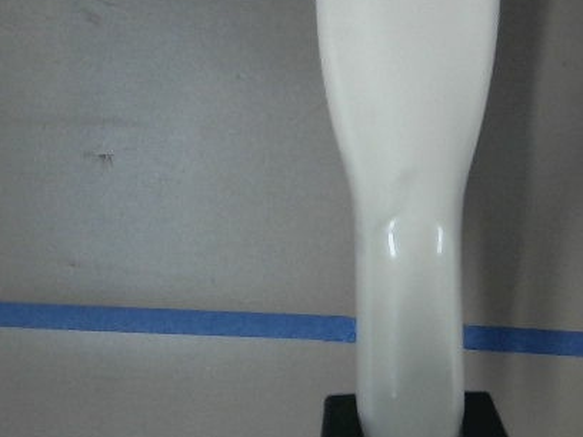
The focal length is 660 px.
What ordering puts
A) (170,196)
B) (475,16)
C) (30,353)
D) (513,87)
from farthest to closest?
(30,353) → (170,196) → (513,87) → (475,16)

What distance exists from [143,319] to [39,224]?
0.155 feet

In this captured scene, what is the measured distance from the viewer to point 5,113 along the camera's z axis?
0.219 meters

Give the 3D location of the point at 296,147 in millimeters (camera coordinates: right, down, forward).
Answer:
(2, -23, 215)

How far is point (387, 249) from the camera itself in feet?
0.476

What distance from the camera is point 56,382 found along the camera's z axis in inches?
9.92

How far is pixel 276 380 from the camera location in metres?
0.245

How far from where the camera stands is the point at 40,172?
0.225 meters

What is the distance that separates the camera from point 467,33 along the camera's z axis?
14.0cm

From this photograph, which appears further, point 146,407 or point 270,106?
point 146,407

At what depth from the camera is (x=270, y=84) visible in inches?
8.20

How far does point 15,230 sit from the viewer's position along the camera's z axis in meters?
0.233

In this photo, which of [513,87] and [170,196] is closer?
[513,87]

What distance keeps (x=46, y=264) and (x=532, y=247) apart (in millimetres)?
165

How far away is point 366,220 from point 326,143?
0.224ft

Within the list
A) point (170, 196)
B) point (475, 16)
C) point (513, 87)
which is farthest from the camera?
point (170, 196)

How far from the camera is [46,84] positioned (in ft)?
0.704

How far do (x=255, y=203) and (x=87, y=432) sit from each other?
111 millimetres

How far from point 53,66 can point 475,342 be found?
16.7cm

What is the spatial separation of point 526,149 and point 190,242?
0.115 metres

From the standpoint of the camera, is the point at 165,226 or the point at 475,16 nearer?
the point at 475,16

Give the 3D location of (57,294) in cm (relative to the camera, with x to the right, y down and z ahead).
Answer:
(-8.0, 2.6, 24.0)

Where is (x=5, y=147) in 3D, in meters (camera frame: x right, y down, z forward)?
(-0.092, -0.023, 0.223)
